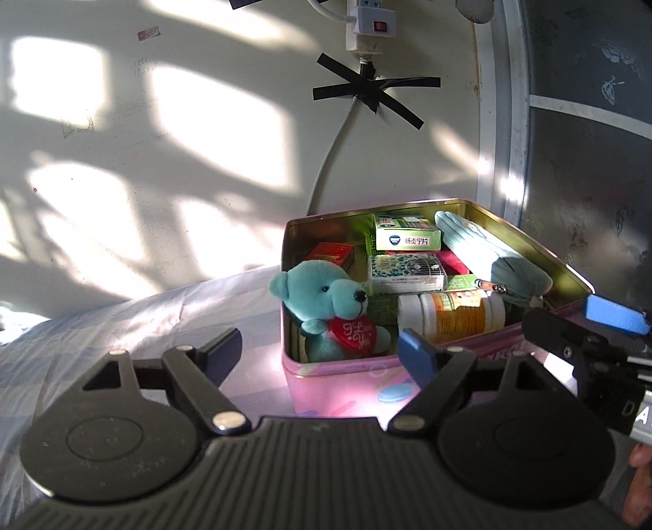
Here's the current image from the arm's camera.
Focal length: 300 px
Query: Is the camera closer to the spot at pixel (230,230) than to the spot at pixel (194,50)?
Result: no
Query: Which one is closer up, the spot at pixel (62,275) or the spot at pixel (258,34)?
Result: the spot at pixel (258,34)
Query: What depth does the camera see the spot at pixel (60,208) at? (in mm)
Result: around 334 millimeters
